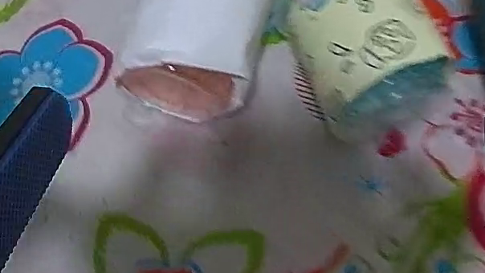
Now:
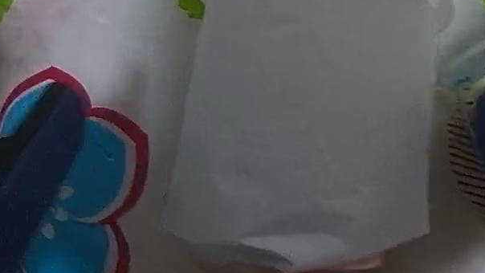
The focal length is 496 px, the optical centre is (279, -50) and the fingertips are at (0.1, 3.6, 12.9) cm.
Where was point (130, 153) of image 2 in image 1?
[101, 63]
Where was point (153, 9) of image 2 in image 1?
out of view
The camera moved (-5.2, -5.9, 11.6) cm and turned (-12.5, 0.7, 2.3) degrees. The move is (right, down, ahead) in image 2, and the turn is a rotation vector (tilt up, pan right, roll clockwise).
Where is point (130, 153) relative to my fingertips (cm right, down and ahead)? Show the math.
Same point in image 1: (101, 63)
Lens distortion: large, but it mostly cancels out here
With the camera's turn undone = (101, 63) rotated by (12.5, -0.7, -2.3) degrees = (101, -40)
Disparity in y = -40 - 153 = -193 px
Pixels from centre = -40 - (-50) = 10 px
Depth = (focal length · move down - pixels from centre · move ahead) / disparity = (496 · (-5.9) - 10 · 11.6) / (-193) = (-2926.4 - 116) / (-193) = -3042.4 / (-193) = 15.8 cm
Right of the camera ≈ -5.2 cm
Down from the camera ≈ 7.1 cm
From the fingertips = (right, down, depth) - fingertips = (-5.2, 7.1, 15.8) - (0.1, 3.6, 12.9) = (-5.3, 3.5, 2.9) cm
Between the fingers? no
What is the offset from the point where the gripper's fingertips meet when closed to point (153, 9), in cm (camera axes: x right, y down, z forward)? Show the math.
Same point in image 1: out of view, so can't triangulate
Depth by eye ≈ 18.7 cm
Right of the camera ≈ -4.9 cm
Down from the camera ≈ 2.3 cm
From the fingertips = (right, down, depth) - fingertips = (-4.9, 2.3, 18.7) - (0.1, 3.6, 12.9) = (-5.0, -1.3, 5.8) cm
Between the fingers? no
